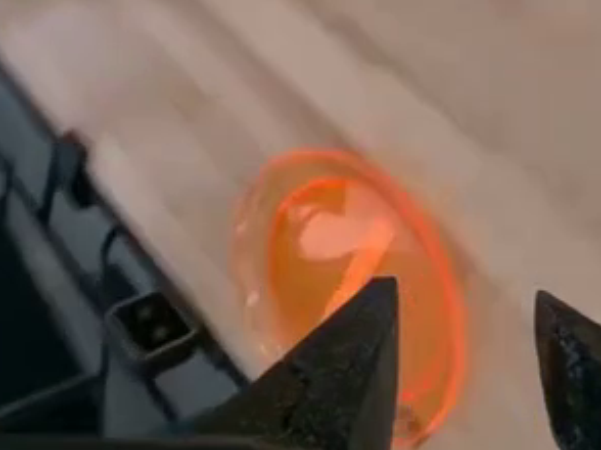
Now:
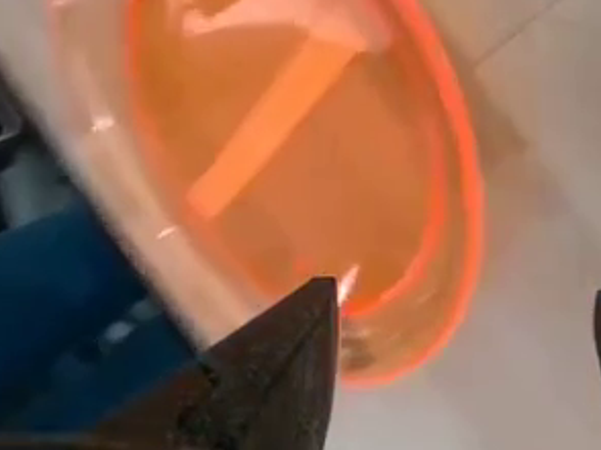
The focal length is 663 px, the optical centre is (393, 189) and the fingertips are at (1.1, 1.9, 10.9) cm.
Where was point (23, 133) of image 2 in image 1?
[200, 333]
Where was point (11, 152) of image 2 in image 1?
[191, 348]
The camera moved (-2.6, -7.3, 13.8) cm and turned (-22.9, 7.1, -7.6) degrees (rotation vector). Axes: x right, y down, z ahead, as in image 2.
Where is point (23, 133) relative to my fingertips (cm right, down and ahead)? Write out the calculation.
Match in image 1: (200, 333)
Lens distortion: small
Without the rotation = (200, 333) rotated by (22.9, -7.1, 7.6) degrees = (106, 31)
Disparity in y = 31 - 133 = -102 px
Pixels from centre = 31 - 189 = -158 px
Depth = (focal length · move down - pixels from centre · move ahead) / disparity = (663 · (-7.3) - (-158) · 13.8) / (-102) = (-4839.9 - (-2180.4)) / (-102) = -2659.5 / (-102) = 26.1 cm
Right of the camera = (x - centre x) · depth / focal length = (23 - 393) · 26.1 / 663 = -14.6 cm
Down from the camera = (y - centre y) · depth / focal length = (133 - 189) · 26.1 / 663 = -2.2 cm
From the fingertips = (right, down, depth) - fingertips = (-14.6, -2.2, 26.1) - (1.1, 1.9, 10.9) = (-15.7, -4.1, 15.2) cm
Between the fingers? no
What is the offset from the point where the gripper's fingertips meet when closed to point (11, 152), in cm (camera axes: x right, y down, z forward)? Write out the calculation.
Match in image 1: (191, 348)
Lens distortion: small
Without the rotation = (191, 348) rotated by (22.9, -7.1, 7.6) degrees = (96, 45)
Disparity in y = 45 - 152 = -107 px
Pixels from centre = 45 - 189 = -144 px
Depth = (focal length · move down - pixels from centre · move ahead) / disparity = (663 · (-7.3) - (-144) · 13.8) / (-107) = (-4839.9 - (-1987.2)) / (-107) = -2852.7 / (-107) = 26.7 cm
Right of the camera ≈ -15.6 cm
Down from the camera ≈ -1.5 cm
From the fingertips = (right, down, depth) - fingertips = (-15.6, -1.5, 26.7) - (1.1, 1.9, 10.9) = (-16.7, -3.4, 15.8) cm
Between the fingers? no
